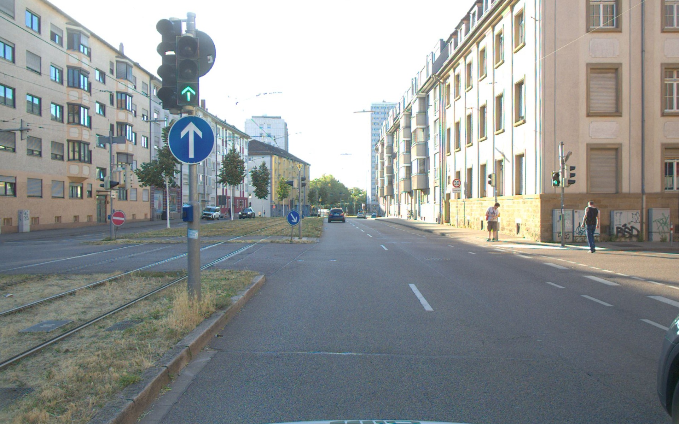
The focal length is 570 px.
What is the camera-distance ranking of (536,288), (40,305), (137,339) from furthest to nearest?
1. (536,288)
2. (40,305)
3. (137,339)

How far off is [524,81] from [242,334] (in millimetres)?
23862

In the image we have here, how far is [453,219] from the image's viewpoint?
42.1 m

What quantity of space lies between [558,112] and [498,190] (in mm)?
7402

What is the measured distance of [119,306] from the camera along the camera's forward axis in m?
8.54

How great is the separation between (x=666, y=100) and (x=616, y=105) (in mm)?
2141

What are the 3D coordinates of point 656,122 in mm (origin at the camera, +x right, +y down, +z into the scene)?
(13778, -3642, 25272)

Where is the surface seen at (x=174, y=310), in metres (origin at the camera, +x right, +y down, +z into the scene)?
(-2.23, 1.27, 7.47)

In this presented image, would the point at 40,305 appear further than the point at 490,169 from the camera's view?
No

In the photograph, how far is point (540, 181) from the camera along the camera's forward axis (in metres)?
25.4

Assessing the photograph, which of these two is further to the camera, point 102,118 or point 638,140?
point 102,118

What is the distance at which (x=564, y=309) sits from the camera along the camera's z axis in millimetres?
8792

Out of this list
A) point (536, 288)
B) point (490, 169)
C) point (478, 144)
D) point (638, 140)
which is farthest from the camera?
point (478, 144)

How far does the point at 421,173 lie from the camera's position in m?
53.8

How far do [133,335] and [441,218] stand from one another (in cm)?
4115

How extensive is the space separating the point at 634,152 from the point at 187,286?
71.7 ft

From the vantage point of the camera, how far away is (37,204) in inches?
1572

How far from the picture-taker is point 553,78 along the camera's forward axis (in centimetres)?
2520

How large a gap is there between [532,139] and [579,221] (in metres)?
4.13

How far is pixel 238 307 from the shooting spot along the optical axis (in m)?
7.99

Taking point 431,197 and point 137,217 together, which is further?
point 137,217

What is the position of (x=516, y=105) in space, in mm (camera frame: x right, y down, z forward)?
(8583, -4933, 28598)

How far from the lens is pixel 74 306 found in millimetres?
8697
